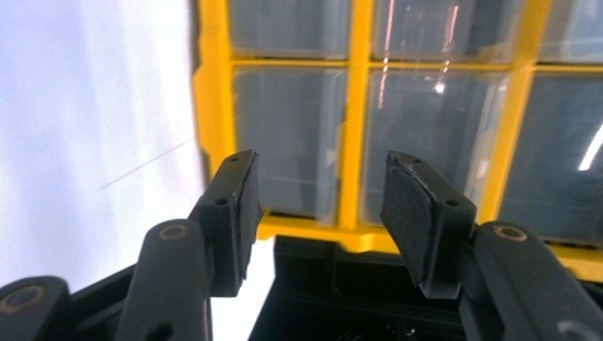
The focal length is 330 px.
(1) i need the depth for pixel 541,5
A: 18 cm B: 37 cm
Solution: A: 18 cm
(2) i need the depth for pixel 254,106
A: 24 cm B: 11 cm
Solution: A: 24 cm
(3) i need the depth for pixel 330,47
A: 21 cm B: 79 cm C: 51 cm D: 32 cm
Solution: A: 21 cm
